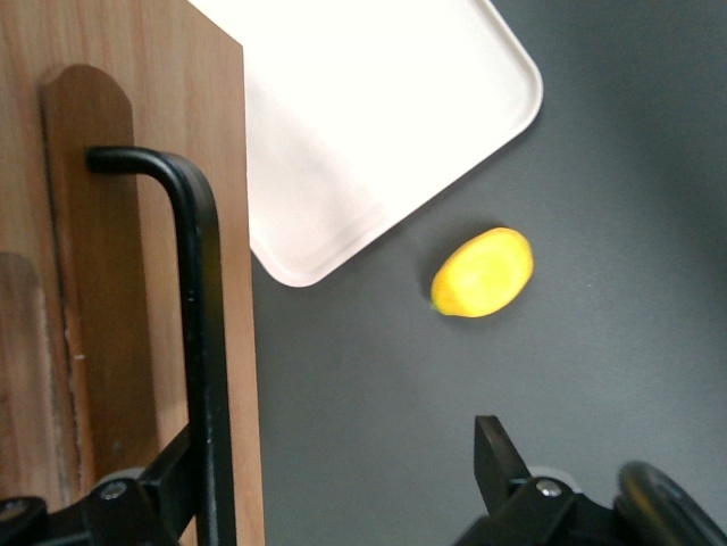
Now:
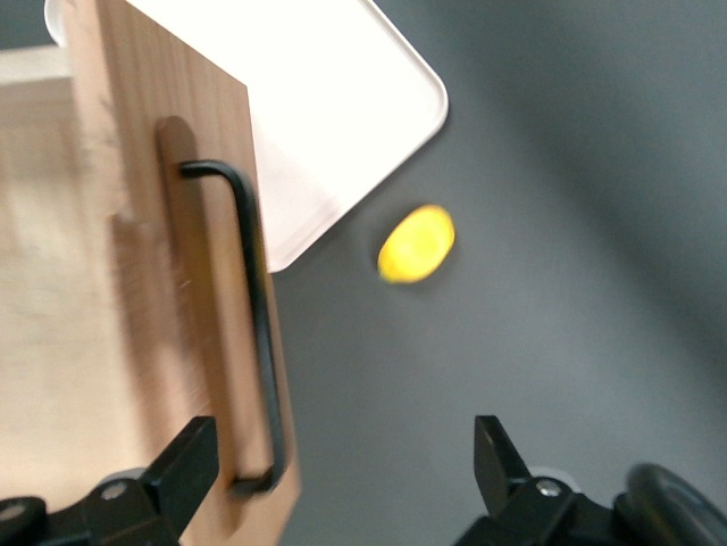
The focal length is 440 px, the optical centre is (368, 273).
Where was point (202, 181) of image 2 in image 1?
moved
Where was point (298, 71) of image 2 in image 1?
[353, 41]
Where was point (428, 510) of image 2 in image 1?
out of view
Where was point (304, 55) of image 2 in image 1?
[363, 21]
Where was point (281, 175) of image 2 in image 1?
[319, 170]
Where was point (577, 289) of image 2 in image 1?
[681, 346]
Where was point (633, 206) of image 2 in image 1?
out of view
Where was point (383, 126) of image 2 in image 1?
[454, 119]
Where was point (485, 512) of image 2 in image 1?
on the gripper
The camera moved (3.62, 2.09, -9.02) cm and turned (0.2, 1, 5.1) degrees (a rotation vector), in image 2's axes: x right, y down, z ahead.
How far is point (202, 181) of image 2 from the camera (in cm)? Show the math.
Match in image 1: it moved, so can't triangulate
Estimated depth ≈ 20.7 cm
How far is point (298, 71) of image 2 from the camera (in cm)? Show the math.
Match in image 1: (353, 41)
Lens distortion: small
Corrected for the turn = (353, 41) rotated by (-0.2, -1, -5.1) degrees = (325, 45)
Disparity in x = 325 − 298 = 27 px
Pixels from centre = 325 − 368 = -43 px
Depth = (focal length × move right − pixels from centre × move ahead) / disparity = (440 × 3.62 − (-43) × (-9.02)) / 27 = (1592.8 − 387.86) / 27 = 1204.94 / 27 = 44.6 cm
